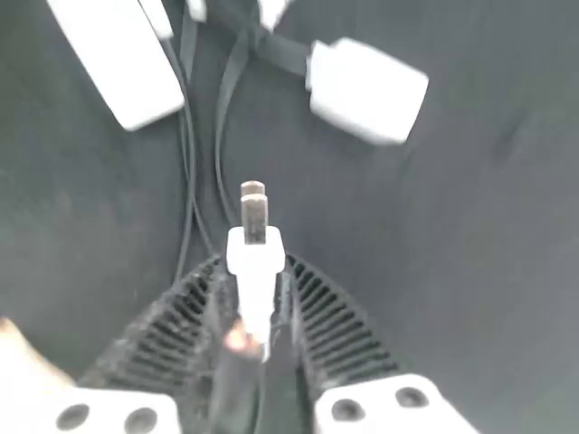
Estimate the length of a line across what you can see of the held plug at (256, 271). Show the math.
Real span ≈ 1.5 cm
Opposite edges: (229, 271), (280, 271)
Span in the image = 280 - 229 = 51 px
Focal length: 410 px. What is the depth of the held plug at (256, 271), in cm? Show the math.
Distance from the camera = focal length · real span / span in the image = 410 · 1.5 / 51 = 12.1 cm
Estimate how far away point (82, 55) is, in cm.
16.7
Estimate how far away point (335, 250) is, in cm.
24.5
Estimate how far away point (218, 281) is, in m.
0.113
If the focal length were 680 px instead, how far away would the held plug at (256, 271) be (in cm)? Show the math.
Distance from the camera = focal length · real span / span in the image = 680 · 1.5 / 51 = 20.0 cm
